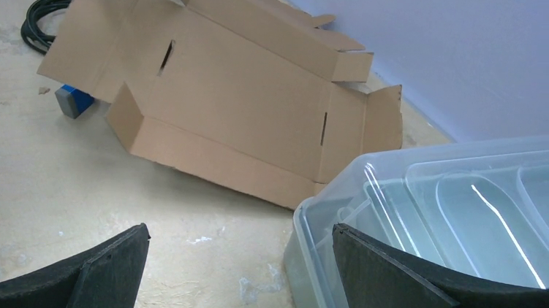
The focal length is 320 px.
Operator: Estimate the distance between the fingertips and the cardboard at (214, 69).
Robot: 33.6 cm
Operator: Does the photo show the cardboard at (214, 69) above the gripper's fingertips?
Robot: yep
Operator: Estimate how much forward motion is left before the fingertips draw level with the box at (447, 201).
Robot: 4.3 cm
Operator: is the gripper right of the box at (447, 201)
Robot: nope
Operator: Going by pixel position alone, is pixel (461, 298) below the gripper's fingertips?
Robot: yep
